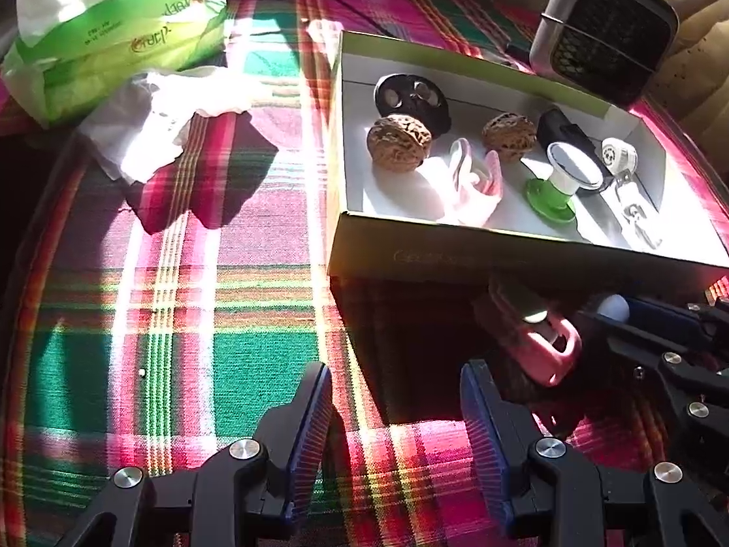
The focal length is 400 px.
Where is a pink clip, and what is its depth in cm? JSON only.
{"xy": [531, 330], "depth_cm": 14.1}
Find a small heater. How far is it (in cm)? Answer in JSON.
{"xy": [607, 32], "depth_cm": 26.2}
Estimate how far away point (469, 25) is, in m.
0.366
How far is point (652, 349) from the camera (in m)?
0.123
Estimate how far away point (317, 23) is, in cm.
27.3
